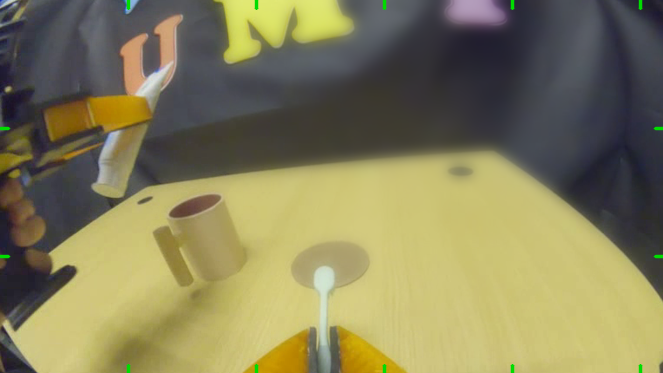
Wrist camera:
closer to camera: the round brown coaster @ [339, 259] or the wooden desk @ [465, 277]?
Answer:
The wooden desk.
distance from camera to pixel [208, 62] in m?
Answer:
Approximately 0.686 metres.
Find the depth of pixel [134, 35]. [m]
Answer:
Approximately 0.698 metres.
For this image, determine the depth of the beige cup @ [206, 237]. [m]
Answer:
Approximately 0.286 metres.
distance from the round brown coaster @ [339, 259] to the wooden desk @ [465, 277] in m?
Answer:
Approximately 0.147 metres.
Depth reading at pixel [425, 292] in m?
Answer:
Approximately 0.242 metres.
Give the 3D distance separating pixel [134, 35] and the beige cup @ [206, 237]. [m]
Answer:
Approximately 1.039 metres.
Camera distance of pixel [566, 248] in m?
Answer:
Approximately 0.246 metres.
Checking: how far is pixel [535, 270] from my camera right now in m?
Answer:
Approximately 0.230 metres.
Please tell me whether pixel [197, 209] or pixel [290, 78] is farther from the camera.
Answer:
Pixel [290, 78].
